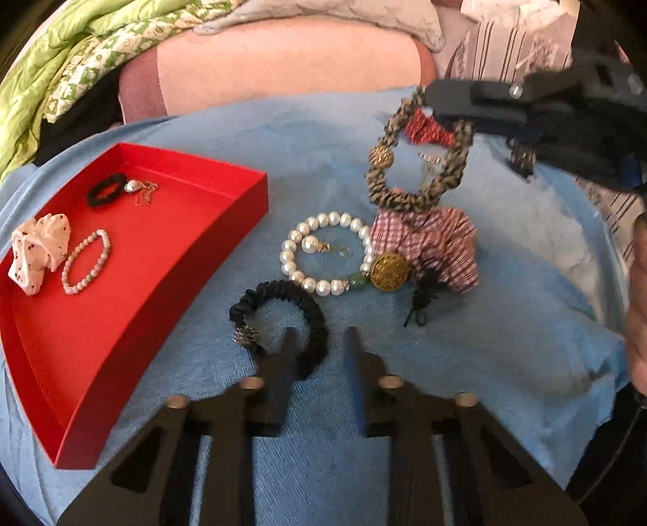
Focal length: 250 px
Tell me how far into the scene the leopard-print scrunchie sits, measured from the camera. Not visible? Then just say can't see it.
About 26.0cm.
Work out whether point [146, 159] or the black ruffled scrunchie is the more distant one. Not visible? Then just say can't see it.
Point [146, 159] lies farther out.
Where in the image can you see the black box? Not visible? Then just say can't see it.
can't see it
